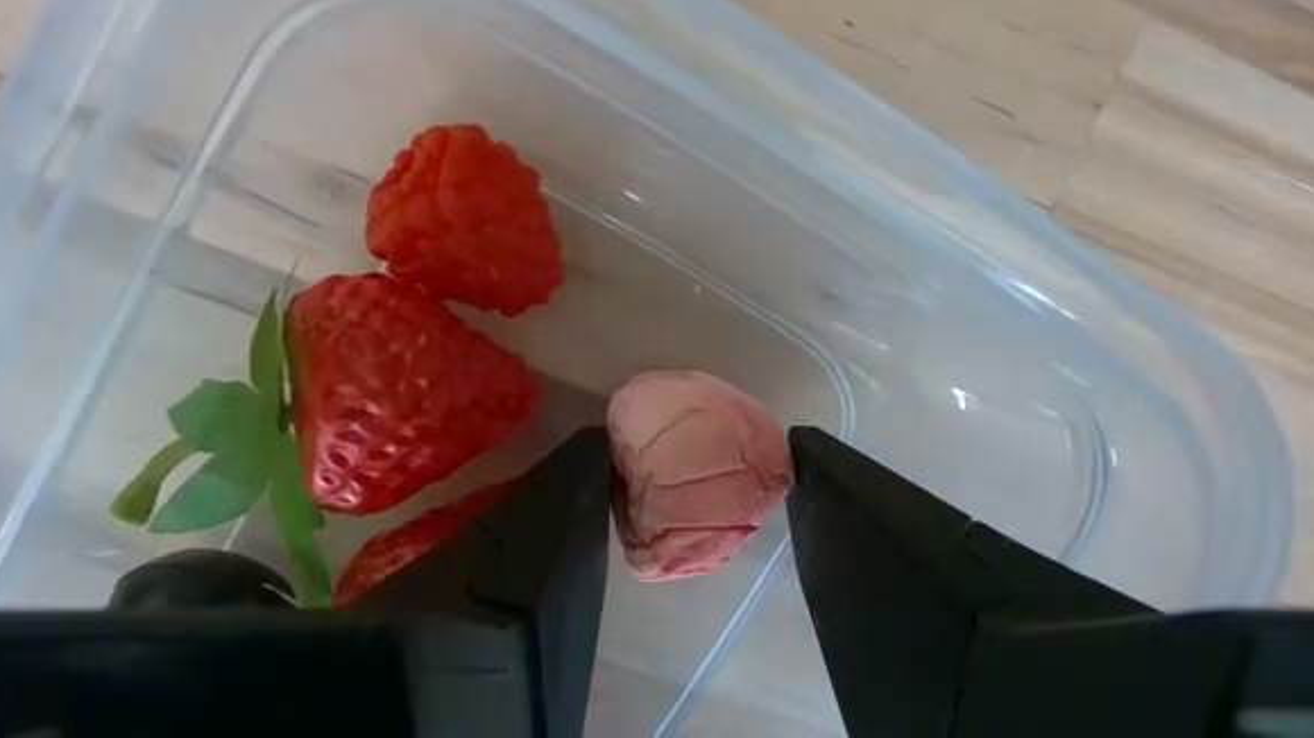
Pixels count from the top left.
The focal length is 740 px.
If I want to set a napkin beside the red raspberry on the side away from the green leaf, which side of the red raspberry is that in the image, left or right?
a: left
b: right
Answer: b: right
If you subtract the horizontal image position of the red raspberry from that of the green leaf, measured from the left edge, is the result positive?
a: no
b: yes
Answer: a: no
